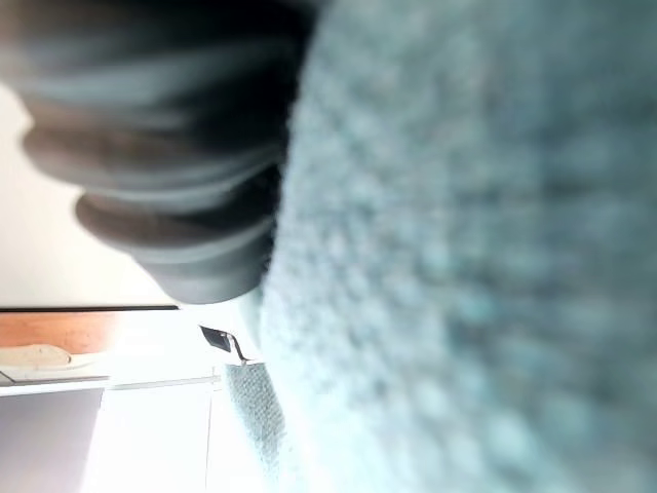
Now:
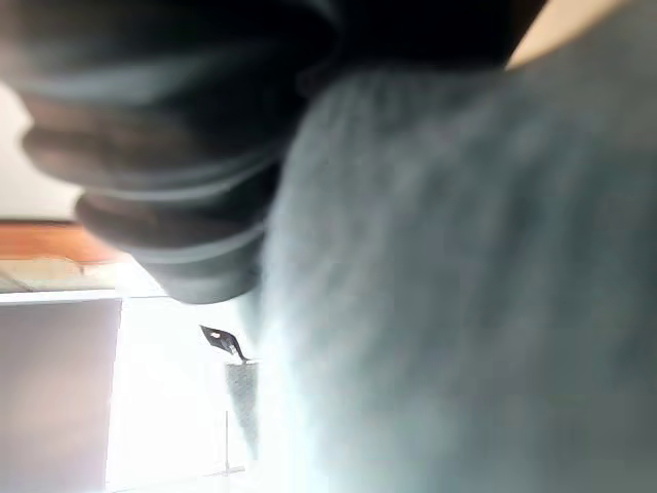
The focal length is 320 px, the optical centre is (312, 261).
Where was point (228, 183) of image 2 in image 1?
on the gripper
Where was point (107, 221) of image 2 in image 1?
on the gripper
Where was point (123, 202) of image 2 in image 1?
on the gripper
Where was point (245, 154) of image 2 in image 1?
on the gripper
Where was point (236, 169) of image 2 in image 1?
on the gripper
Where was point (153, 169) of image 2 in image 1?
on the gripper
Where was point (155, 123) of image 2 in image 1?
on the gripper
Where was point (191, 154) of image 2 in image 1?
on the gripper
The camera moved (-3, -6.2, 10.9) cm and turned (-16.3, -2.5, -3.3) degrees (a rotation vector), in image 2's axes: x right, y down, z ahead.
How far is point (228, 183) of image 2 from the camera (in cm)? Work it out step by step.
Same point in image 1: it moves with the camera, so can't triangulate
Depth ≈ 7.1 cm
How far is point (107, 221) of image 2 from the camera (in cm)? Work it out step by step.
Same point in image 1: it moves with the camera, so can't triangulate
Depth ≈ 8.0 cm
